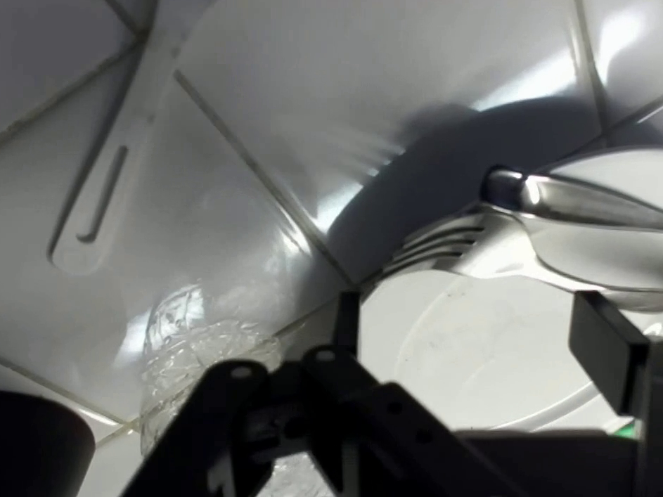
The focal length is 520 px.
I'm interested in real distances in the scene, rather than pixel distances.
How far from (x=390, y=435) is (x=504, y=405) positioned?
0.193 meters

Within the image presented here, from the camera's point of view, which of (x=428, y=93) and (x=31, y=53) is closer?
(x=31, y=53)

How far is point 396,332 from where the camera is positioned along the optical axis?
0.639 ft

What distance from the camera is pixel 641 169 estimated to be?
156 millimetres

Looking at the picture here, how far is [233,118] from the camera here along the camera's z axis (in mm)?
151

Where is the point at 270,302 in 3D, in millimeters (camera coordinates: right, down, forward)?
(-23, 21, 198)

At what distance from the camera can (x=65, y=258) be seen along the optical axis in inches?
6.55

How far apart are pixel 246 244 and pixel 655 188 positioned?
137 mm

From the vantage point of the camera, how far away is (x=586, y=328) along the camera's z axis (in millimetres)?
148

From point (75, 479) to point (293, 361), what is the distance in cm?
13.1

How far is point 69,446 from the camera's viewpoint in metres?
0.202

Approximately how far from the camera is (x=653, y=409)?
8.8 centimetres

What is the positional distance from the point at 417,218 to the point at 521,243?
4.2 cm

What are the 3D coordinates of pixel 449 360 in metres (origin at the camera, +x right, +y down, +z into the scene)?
(0.053, 0.050, 0.226)

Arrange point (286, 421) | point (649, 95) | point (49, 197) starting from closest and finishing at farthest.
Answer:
point (286, 421), point (49, 197), point (649, 95)

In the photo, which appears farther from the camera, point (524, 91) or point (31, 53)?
point (524, 91)

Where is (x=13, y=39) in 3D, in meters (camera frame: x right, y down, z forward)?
(-0.074, -0.049, 0.128)

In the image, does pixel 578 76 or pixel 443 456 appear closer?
pixel 443 456

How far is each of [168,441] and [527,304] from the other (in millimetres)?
170

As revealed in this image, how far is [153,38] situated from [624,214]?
0.487ft

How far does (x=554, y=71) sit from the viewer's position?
0.535ft

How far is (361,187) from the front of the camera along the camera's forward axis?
6.89 inches

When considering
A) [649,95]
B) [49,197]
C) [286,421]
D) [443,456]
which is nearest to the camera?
[443,456]
